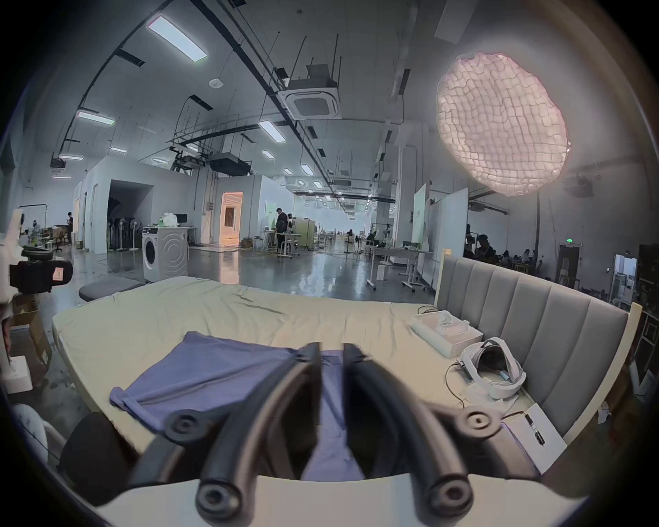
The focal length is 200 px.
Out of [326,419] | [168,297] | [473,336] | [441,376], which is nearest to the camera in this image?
[326,419]

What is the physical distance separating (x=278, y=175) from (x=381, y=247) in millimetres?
6382

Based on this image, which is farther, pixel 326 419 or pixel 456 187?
pixel 456 187

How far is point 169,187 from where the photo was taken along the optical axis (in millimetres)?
5181

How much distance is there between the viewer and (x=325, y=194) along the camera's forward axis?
7.27 meters

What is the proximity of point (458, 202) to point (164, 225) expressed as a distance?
433.8 centimetres

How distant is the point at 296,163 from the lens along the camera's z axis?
24.198 ft

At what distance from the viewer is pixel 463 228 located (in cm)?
232.8

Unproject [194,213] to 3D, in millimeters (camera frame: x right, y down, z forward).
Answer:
(-5359, -2002, 6393)

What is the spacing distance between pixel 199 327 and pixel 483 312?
1183 millimetres

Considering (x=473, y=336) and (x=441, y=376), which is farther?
(x=473, y=336)

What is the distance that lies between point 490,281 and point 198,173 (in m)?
8.90

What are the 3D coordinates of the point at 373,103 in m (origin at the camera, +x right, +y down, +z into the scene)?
(1.297, -4.746, 4.425)

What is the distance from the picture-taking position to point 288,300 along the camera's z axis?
43.49 inches

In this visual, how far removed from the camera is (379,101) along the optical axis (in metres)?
4.27

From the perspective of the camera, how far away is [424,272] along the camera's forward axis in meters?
4.06

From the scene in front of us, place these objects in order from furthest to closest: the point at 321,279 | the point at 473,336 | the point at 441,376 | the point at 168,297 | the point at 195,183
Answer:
the point at 195,183
the point at 321,279
the point at 168,297
the point at 473,336
the point at 441,376

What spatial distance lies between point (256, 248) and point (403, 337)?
6565mm

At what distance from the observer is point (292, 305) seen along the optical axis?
3.362ft

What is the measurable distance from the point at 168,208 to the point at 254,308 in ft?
24.07

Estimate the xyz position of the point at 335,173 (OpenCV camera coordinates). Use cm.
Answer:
(25.8, -382.6, 775.9)

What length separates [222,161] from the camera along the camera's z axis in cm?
560.6

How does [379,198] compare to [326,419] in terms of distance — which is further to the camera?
[379,198]
